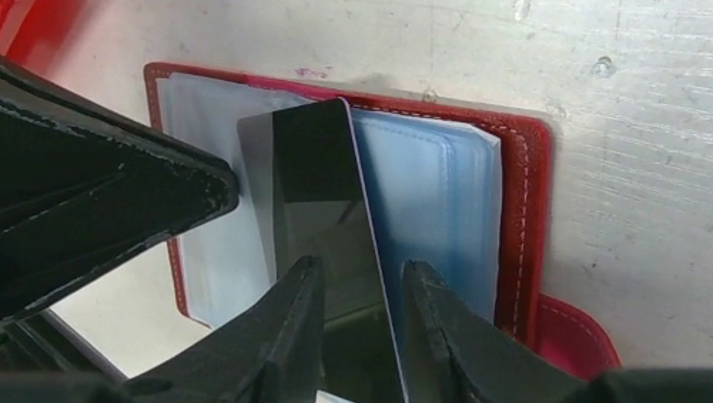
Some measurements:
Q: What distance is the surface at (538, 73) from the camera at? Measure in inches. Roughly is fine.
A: Roughly 5 inches.
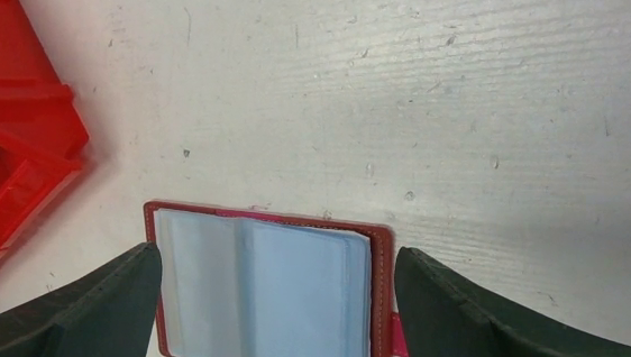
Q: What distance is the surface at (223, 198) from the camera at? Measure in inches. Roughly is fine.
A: Roughly 11 inches.
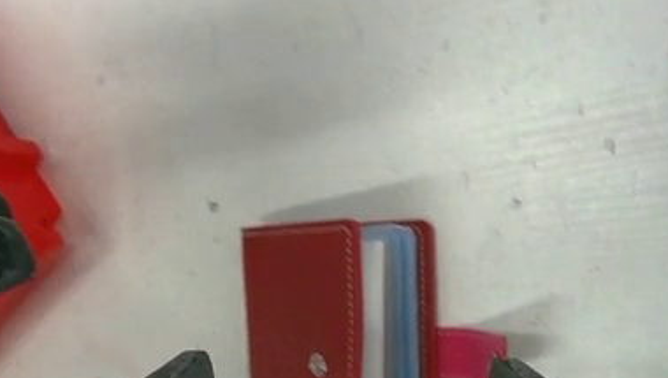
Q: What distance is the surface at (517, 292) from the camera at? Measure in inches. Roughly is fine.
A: Roughly 11 inches.
